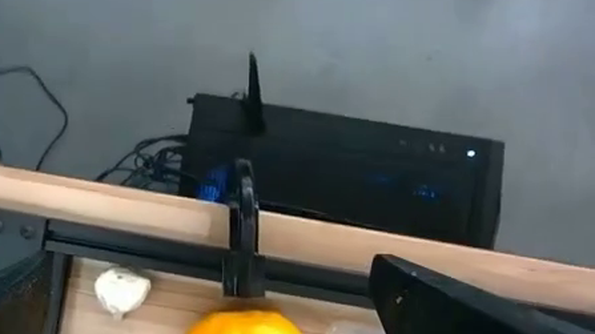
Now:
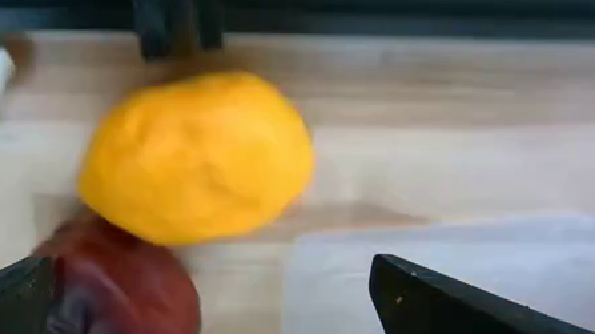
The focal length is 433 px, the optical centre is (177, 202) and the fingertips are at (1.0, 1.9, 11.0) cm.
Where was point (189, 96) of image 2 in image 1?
[245, 317]
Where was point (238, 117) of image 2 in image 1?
[271, 332]
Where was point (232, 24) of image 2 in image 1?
[271, 286]
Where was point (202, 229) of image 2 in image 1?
out of view
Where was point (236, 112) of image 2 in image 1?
[270, 329]
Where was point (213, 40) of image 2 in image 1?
[261, 293]
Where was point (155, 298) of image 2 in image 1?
out of view
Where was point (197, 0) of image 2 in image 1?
[254, 271]
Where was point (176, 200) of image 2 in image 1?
out of view
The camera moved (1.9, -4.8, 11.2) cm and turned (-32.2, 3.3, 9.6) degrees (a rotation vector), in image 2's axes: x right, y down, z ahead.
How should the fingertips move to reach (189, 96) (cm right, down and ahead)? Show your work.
Same point in image 1: (245, 317)
Lens distortion: small
Without the rotation = (245, 317) rotated by (32.2, -3.3, -9.6) degrees = (217, 57)
Disparity in y = 57 − 96 = -39 px
Pixels from centre = 57 − 202 = -145 px
Depth = (focal length × move down − pixels from centre × move ahead) / disparity = (433 × (-4.8) − (-145) × 11.2) / (-39) = (-2078.4 − (-1624)) / (-39) = -454.4 / (-39) = 11.7 cm
Right of the camera = (x − centre x) × depth / focal length = (189 − 177) × 11.7 / 433 = 0.3 cm
Down from the camera = (y − centre y) × depth / focal length = (96 − 202) × 11.7 / 433 = -2.9 cm
From the fingertips = (right, down, depth) − fingertips = (0.3, -2.9, 11.7) − (1.0, 1.9, 11.0) = (-0.7, -4.8, 0.7) cm
Would closing now pinch that exact spot? no
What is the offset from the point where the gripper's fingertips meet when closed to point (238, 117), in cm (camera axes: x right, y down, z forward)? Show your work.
Same point in image 1: (271, 332)
Lens distortion: small
Without the rotation = (271, 332) rotated by (32.2, -3.3, -9.6) degrees = (244, 67)
Disparity in y = 67 − 117 = -50 px
Pixels from centre = 67 − 202 = -135 px
Depth = (focal length × move down − pixels from centre × move ahead) / disparity = (433 × (-4.8) − (-135) × 11.2) / (-50) = (-2078.4 − (-1512)) / (-50) = -566.4 / (-50) = 11.3 cm
Right of the camera = (x − centre x) × depth / focal length = (238 − 177) × 11.3 / 433 = 1.6 cm
Down from the camera = (y − centre y) × depth / focal length = (117 − 202) × 11.3 / 433 = -2.2 cm
From the fingertips = (right, down, depth) − fingertips = (1.6, -2.2, 11.3) − (1.0, 1.9, 11.0) = (0.6, -4.1, 0.3) cm
Would closing now pinch that exact spot? no
